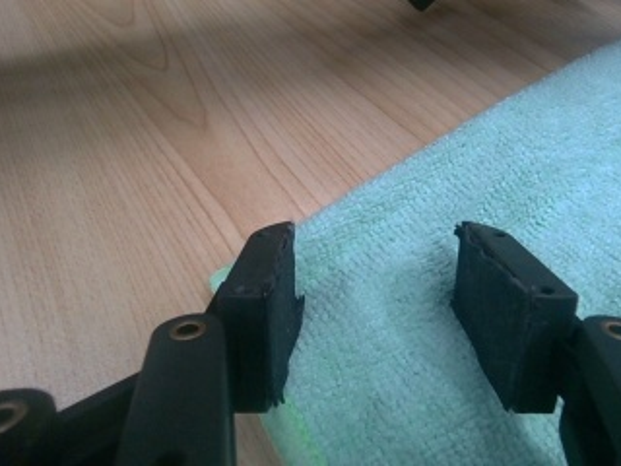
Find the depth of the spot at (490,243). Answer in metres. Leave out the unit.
0.08
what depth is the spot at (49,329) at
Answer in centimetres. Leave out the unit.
12
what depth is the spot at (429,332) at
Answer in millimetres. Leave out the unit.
88
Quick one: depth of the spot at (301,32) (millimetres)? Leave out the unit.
180
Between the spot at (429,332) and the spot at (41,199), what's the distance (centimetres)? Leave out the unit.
13
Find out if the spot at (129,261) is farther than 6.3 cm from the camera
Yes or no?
Yes
